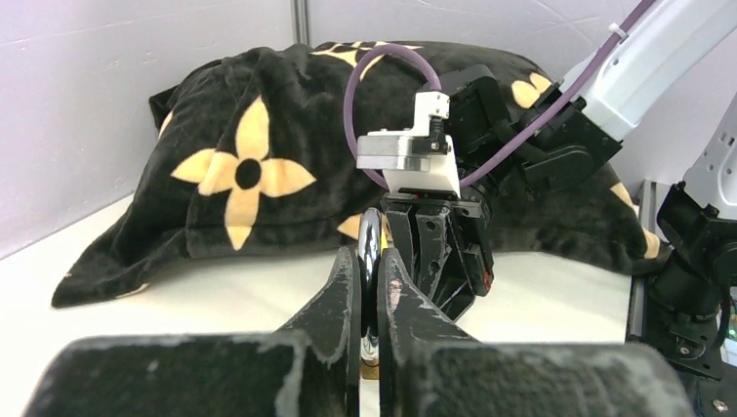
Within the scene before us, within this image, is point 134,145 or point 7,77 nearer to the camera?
point 7,77

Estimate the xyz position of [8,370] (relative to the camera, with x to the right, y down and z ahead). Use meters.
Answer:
(-0.347, 0.156, 0.414)

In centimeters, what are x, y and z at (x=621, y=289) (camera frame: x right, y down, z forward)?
(31.1, 9.9, 50.8)

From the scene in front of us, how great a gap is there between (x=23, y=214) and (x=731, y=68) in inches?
39.95

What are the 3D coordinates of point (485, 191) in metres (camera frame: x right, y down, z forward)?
(0.100, -0.014, 0.359)

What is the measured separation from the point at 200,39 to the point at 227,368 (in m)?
0.808

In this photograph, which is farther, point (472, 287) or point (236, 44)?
point (236, 44)

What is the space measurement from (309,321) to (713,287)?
0.514 metres

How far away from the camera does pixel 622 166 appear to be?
28.86 inches

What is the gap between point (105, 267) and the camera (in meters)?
0.522

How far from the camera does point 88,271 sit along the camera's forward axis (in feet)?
1.686

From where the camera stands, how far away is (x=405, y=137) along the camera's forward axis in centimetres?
27.8

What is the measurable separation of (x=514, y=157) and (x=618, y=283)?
27.7 centimetres

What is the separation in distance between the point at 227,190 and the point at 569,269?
43.4 centimetres

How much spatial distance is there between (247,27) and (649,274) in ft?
2.568

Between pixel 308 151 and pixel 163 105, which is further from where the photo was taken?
pixel 163 105

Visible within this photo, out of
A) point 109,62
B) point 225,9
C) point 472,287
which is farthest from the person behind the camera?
point 225,9

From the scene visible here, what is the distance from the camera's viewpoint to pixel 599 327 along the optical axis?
0.461 m

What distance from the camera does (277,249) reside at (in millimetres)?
517

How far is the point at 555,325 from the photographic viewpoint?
46.2 centimetres

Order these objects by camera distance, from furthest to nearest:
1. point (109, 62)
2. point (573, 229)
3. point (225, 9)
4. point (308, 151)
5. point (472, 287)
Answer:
point (225, 9)
point (109, 62)
point (573, 229)
point (308, 151)
point (472, 287)

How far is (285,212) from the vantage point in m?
0.502

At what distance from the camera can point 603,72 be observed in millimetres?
327
